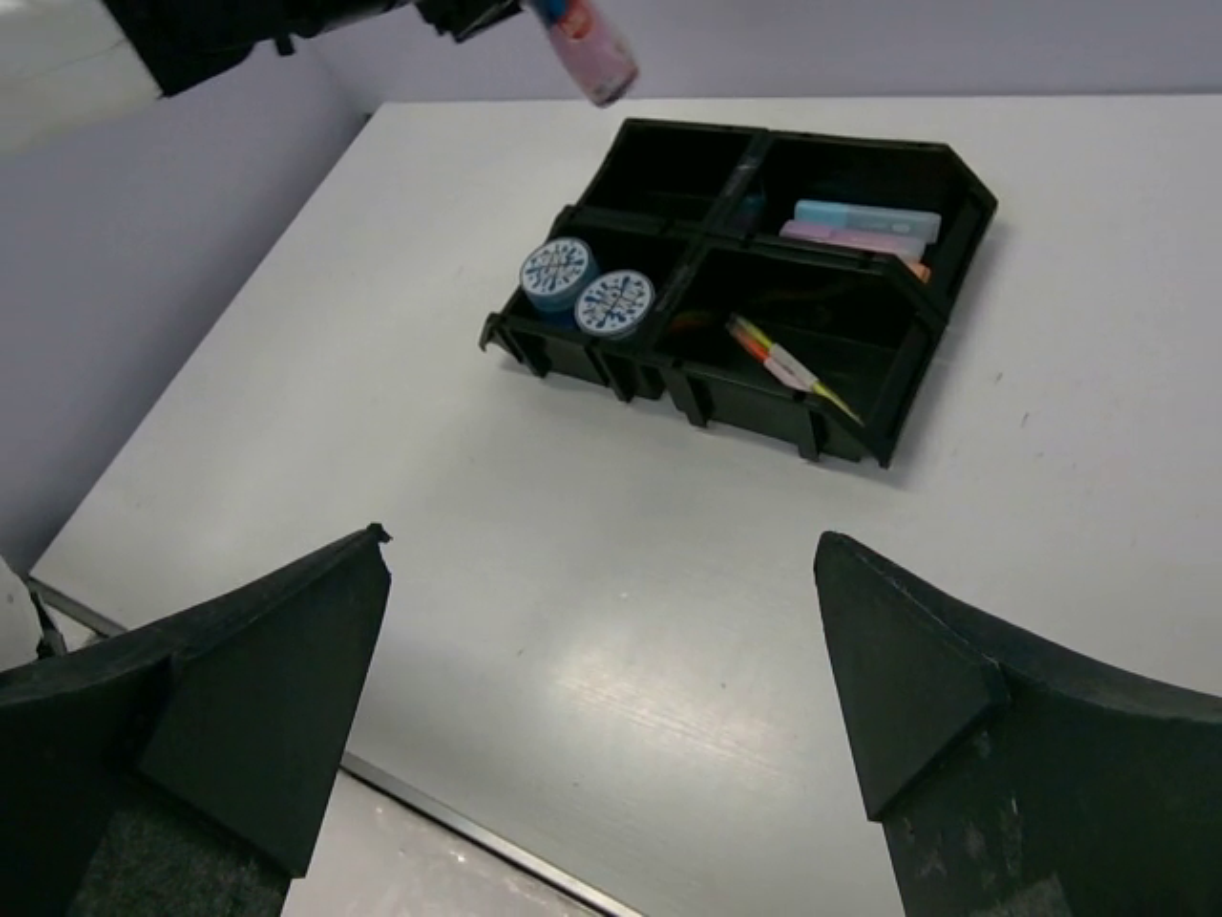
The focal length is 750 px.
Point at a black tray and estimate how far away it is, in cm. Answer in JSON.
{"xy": [707, 237], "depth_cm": 56.3}
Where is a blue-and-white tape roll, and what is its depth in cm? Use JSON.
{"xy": [562, 266], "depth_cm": 60.5}
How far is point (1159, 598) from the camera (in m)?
0.42
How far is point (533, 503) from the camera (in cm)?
58.7
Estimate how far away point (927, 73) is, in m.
0.66
